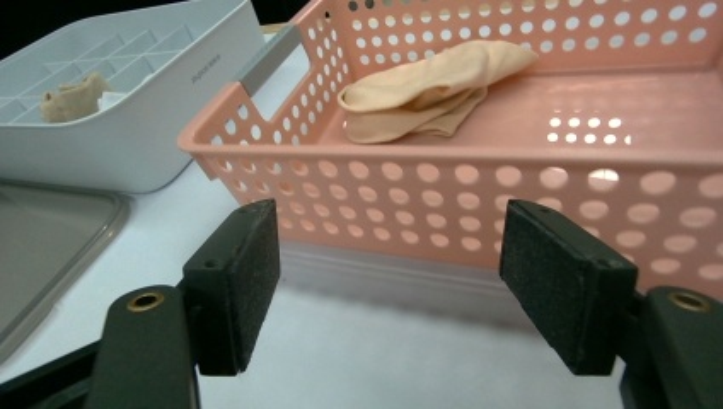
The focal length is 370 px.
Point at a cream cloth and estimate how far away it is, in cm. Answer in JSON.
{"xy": [415, 97], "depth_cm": 25.2}
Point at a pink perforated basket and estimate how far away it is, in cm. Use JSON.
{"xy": [589, 138], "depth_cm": 23.4}
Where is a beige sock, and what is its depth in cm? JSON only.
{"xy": [69, 104], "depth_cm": 29.1}
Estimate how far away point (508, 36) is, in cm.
28.2
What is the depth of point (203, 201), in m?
0.288
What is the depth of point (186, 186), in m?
0.308
